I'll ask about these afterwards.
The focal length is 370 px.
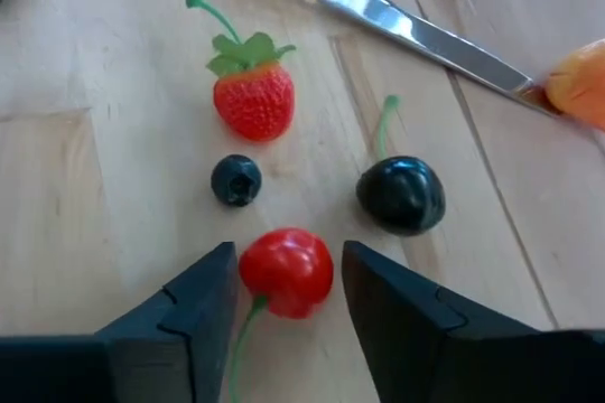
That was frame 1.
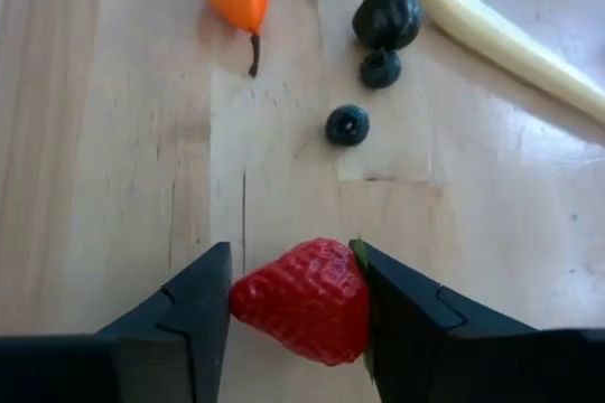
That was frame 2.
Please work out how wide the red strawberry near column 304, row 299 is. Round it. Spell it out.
Three centimetres.
